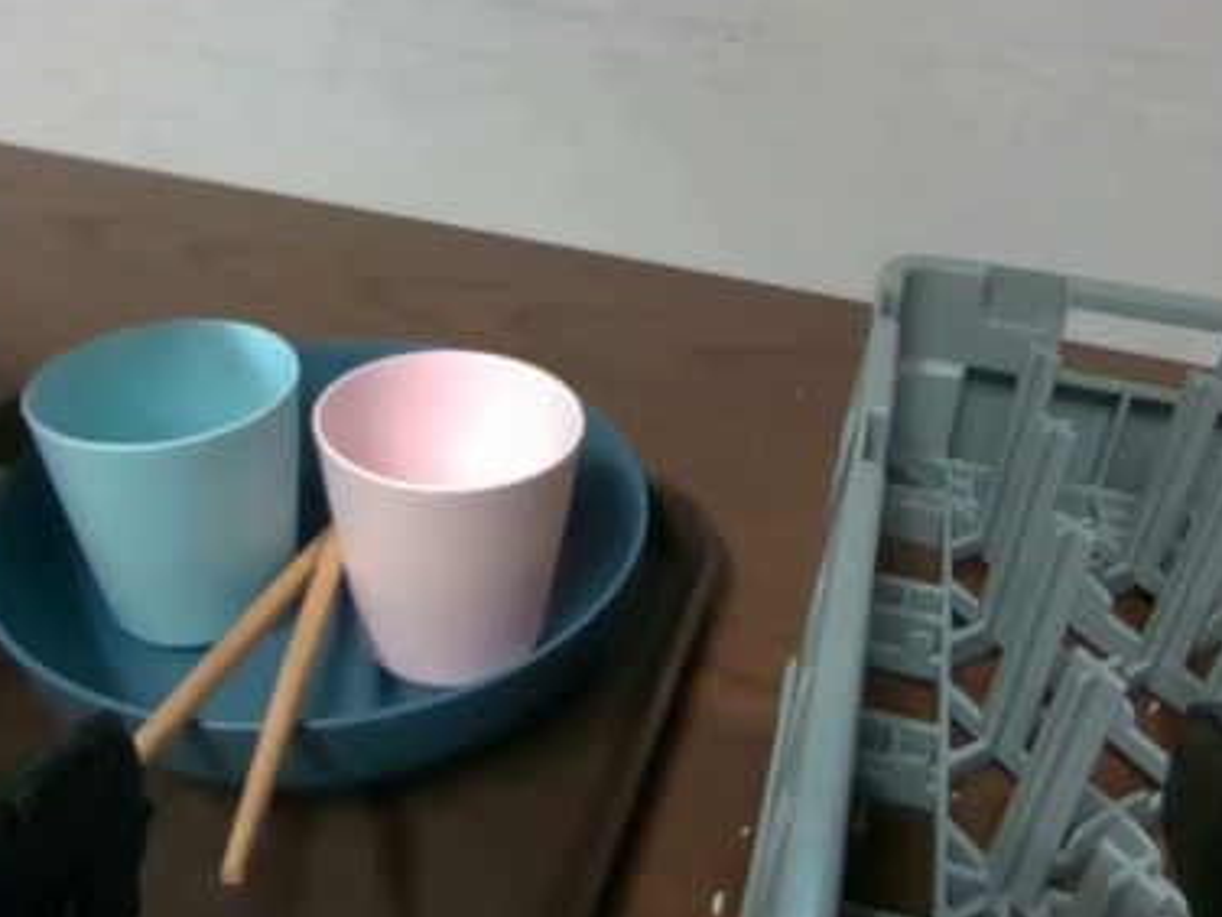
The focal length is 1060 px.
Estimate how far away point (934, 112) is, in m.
0.544
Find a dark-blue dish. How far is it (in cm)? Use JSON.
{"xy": [385, 726], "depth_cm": 26.6}
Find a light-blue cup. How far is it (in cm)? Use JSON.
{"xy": [160, 408], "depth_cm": 33.2}
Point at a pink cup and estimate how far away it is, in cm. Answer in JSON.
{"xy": [450, 424], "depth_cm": 32.7}
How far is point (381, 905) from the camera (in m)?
0.262
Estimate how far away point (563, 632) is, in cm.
29.5
